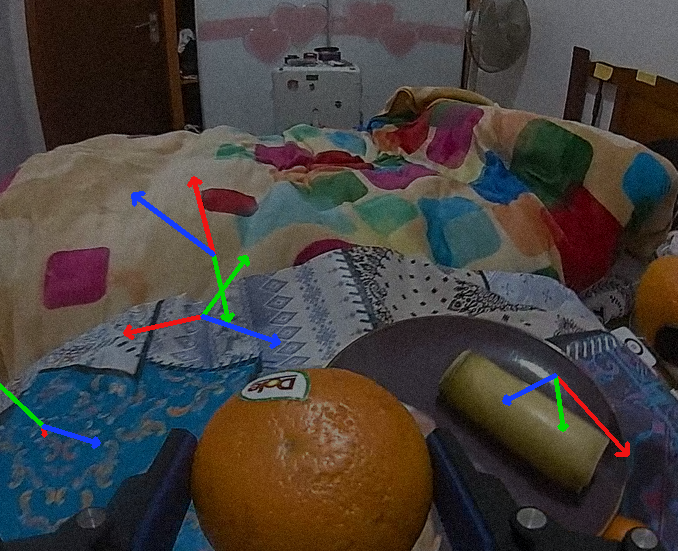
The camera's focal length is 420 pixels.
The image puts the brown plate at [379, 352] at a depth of twenty-seven centimetres.
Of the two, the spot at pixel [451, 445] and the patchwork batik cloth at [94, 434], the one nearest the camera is the spot at pixel [451, 445].
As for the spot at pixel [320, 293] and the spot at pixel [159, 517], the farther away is the spot at pixel [320, 293].
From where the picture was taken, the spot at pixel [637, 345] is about fifty-eight centimetres away.
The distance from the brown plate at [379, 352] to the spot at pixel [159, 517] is twenty-one centimetres.
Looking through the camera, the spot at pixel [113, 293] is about forty-one centimetres away.
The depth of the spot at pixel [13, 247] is forty-five centimetres.
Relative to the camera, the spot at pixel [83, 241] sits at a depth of forty-six centimetres.
